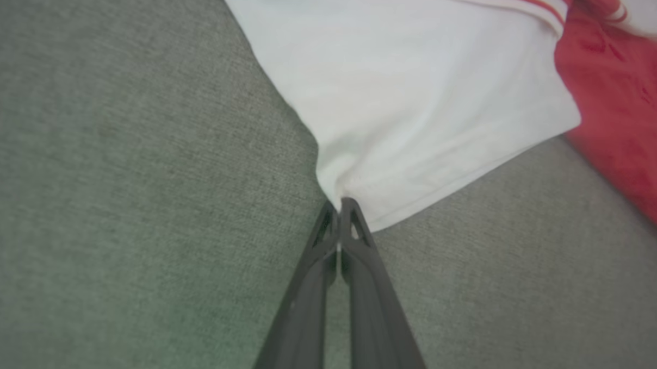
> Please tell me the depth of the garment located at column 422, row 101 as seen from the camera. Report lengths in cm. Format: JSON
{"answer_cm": 11.4}
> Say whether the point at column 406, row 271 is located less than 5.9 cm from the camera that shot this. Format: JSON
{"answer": false}
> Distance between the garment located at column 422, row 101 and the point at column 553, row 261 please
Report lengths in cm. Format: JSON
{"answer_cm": 10.5}
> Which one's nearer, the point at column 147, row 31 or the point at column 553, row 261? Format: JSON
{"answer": "point at column 147, row 31"}
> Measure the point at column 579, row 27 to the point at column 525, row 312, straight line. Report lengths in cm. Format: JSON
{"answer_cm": 16.5}
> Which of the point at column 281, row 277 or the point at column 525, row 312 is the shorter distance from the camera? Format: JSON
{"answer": "point at column 281, row 277"}
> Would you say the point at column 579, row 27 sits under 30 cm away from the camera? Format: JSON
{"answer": true}
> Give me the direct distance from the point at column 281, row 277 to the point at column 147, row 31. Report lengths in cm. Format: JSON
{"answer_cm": 9.7}
